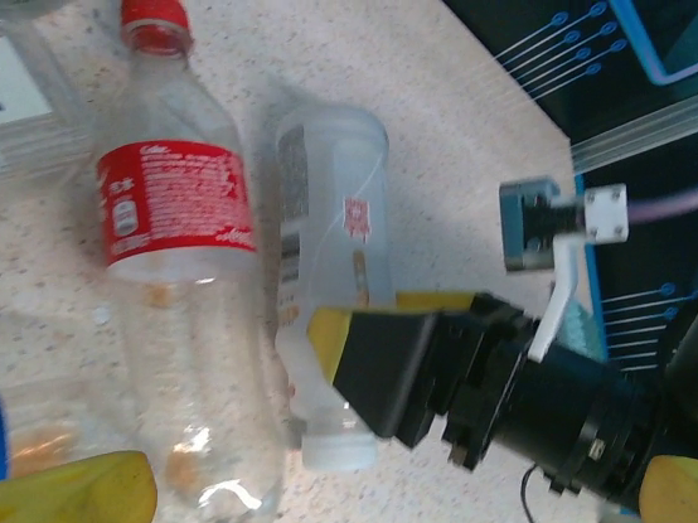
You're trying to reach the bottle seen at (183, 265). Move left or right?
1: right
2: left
2
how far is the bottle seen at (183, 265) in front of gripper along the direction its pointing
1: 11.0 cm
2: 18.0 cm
1
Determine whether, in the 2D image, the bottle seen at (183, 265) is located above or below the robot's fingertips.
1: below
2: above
2
